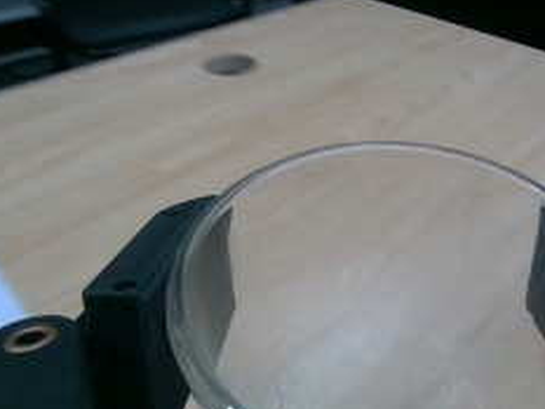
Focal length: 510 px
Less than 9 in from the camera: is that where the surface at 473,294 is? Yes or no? Yes.
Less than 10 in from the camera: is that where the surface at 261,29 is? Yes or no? No.
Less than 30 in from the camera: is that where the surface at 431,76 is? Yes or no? Yes.
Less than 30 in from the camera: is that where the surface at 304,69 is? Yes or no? Yes.
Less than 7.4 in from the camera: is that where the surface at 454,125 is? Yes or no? No.
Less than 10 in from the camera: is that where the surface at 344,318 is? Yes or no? Yes.
